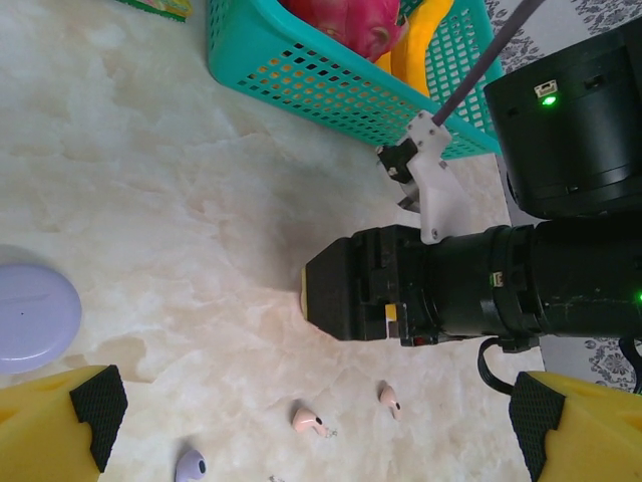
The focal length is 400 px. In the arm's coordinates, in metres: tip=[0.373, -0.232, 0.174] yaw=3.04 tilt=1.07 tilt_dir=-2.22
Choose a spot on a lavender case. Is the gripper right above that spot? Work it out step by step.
Lavender case: pixel (30, 316)
Going straight down, the gripper lands at: (106, 396)
Gap right in the image ≈ -0.044 m
Gap up in the image ≈ 0.032 m
Image right, in the arm's axes = (cos(yaw), sin(yaw)) = (cos(3.04), sin(3.04)) = (-0.995, 0.101)
Image up, in the arm's axes = (-sin(yaw), cos(yaw)) = (-0.101, -0.995)
Move = gap right · image right + gap up · image up = -0.044 · (-0.995, 0.101) + 0.032 · (-0.101, -0.995) = (0.041, -0.036) m
Goal = tip + move = (0.373, -0.232) + (0.041, -0.036) = (0.414, -0.268) m
Distance to move = √(0.041² + (-0.036)²) = 0.055 m
Lined up (within 0.02 m)? 0.055 ≥ 0.02, so no
